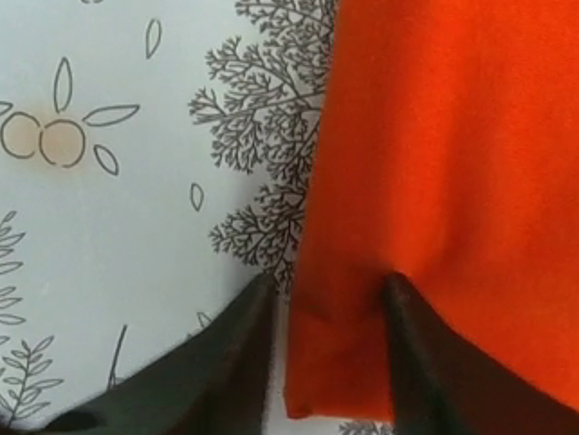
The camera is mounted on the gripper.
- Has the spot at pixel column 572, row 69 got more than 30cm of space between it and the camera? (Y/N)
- N.
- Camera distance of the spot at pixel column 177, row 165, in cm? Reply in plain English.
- Measured from the camera, the spot at pixel column 177, row 165 is 14.7cm away.
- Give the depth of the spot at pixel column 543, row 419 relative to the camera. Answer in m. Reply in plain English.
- Measured from the camera, the spot at pixel column 543, row 419 is 0.074m away.
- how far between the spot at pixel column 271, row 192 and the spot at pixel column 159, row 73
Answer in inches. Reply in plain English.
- The distance from the spot at pixel column 271, row 192 to the spot at pixel column 159, row 73 is 1.3in.
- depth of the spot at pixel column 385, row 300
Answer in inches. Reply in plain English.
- The spot at pixel column 385, row 300 lies at roughly 5.3in from the camera.
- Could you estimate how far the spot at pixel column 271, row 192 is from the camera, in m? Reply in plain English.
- Relative to the camera, the spot at pixel column 271, row 192 sits at a depth of 0.150m.
